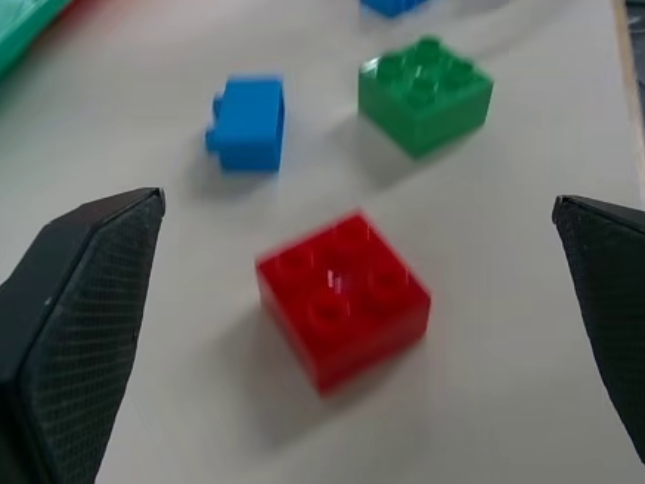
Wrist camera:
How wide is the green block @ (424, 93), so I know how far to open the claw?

Approx. 40 millimeters

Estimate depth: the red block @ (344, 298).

Approx. 137 millimeters

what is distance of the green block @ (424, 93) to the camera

Approx. 191 millimeters

